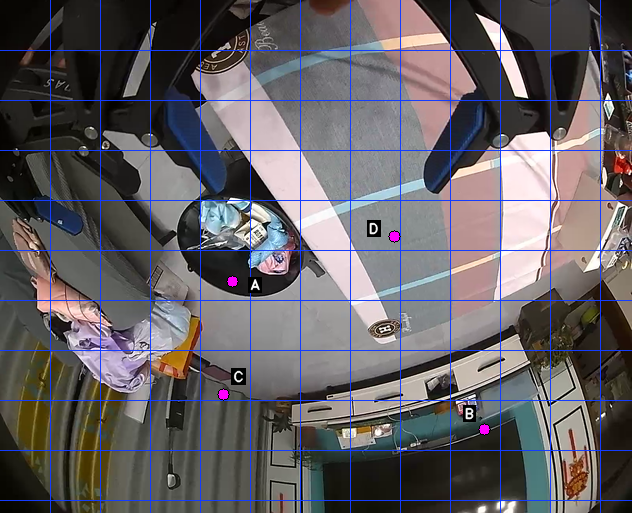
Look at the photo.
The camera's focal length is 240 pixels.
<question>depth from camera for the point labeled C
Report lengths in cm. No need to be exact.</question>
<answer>196 centimeters.</answer>
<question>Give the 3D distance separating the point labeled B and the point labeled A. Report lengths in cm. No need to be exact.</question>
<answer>208 centimeters.</answer>
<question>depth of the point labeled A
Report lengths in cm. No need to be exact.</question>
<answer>46 centimeters.</answer>
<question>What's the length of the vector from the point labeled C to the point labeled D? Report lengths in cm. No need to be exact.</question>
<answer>237 centimeters.</answer>
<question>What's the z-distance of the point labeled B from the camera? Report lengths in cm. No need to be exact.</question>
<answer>123 centimeters.</answer>
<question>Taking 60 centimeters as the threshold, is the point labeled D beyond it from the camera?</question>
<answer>No.</answer>
